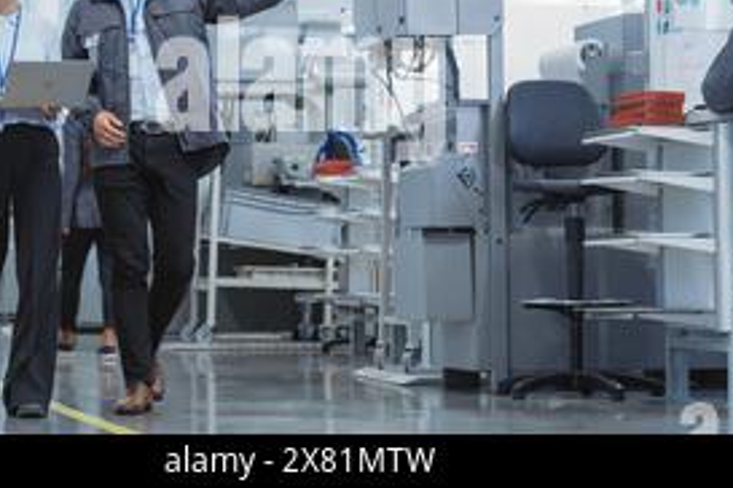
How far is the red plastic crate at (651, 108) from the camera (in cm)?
657.4
